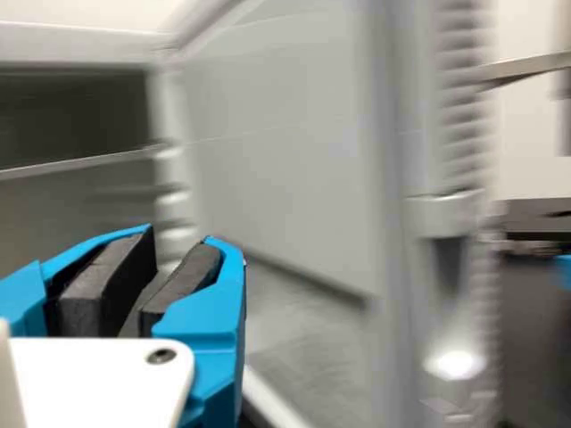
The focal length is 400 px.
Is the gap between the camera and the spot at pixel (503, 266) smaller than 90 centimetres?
Yes.
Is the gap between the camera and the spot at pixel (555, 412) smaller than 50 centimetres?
Yes.
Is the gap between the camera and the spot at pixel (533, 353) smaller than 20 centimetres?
No.
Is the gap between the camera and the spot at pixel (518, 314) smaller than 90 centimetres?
Yes.
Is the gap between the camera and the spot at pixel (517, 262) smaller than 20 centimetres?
No.
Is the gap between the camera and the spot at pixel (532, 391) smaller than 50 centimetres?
Yes.
